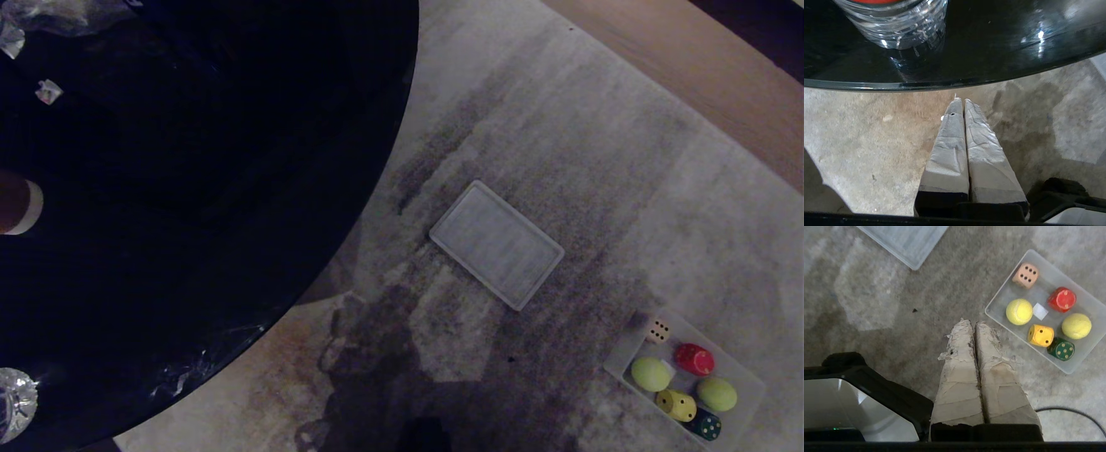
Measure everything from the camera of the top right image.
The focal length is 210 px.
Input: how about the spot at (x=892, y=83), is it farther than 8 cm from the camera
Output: yes
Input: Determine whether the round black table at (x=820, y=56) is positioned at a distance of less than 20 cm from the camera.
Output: yes
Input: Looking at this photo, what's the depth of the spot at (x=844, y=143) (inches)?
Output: 21.8 in
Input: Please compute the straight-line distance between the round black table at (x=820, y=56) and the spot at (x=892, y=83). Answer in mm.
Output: 55 mm
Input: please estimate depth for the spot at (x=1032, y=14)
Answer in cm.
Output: 15.9 cm
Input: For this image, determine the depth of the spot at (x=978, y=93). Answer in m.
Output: 0.593 m
